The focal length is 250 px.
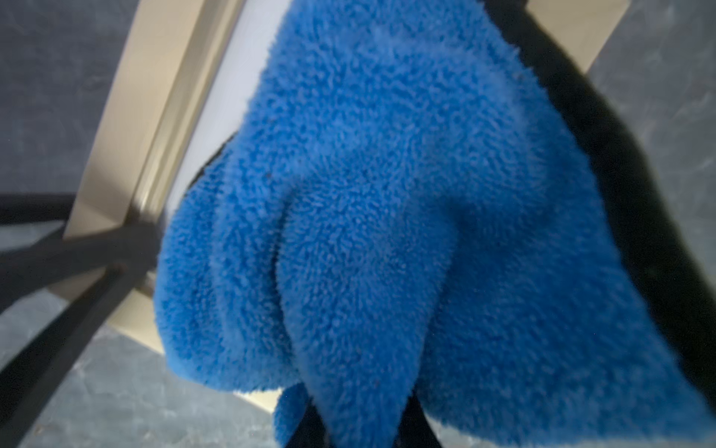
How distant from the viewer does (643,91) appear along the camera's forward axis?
10.3 cm

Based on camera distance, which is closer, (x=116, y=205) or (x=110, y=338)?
(x=116, y=205)

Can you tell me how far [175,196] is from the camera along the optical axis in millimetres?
112

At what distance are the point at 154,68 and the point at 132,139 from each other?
0.027 m

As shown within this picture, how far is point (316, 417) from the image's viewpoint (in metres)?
0.061

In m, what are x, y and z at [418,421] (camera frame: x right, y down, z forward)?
(0.015, 0.045, 0.061)

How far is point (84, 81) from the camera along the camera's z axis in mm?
111

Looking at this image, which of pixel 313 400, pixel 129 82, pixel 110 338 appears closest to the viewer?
pixel 313 400

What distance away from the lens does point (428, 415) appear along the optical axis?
7.2 centimetres

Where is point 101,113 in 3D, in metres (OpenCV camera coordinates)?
(-0.115, -0.045, 0.113)

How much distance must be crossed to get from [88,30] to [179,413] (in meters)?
0.180

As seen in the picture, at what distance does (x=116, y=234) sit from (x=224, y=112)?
0.060 metres

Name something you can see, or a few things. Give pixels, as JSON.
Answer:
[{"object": "cloth", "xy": [368, 194]}]

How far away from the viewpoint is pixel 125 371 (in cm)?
13.7

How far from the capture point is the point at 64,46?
0.110 metres

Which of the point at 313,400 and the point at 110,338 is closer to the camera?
the point at 313,400

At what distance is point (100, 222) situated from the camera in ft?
0.330

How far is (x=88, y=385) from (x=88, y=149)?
121 mm
